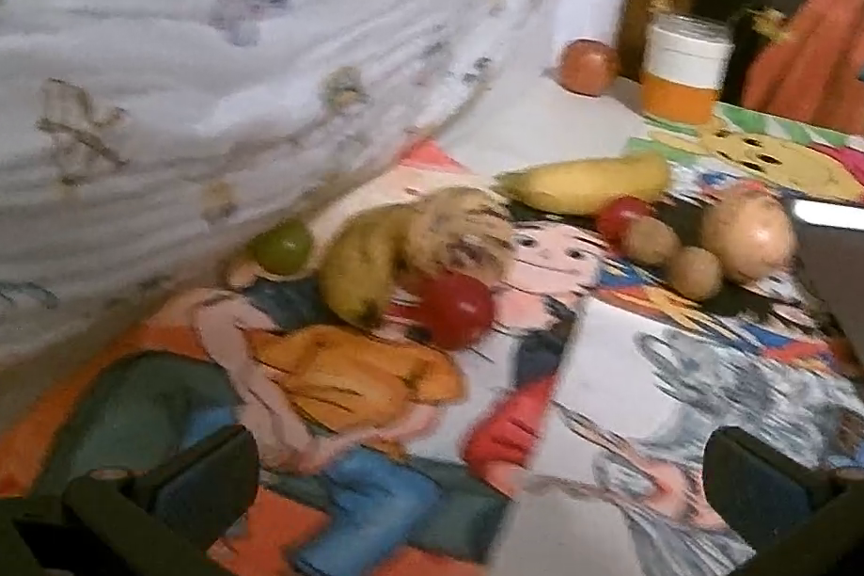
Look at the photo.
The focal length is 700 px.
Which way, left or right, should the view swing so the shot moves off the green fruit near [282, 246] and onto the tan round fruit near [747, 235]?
right
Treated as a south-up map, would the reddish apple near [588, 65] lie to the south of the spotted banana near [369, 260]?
yes
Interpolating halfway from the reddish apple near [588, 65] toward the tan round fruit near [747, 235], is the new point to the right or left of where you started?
right
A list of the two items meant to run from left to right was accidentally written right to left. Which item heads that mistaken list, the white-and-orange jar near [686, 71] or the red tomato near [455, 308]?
the white-and-orange jar
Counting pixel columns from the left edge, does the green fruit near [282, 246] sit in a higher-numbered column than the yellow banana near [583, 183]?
no
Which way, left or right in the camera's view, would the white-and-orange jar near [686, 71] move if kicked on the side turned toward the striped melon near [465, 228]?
right
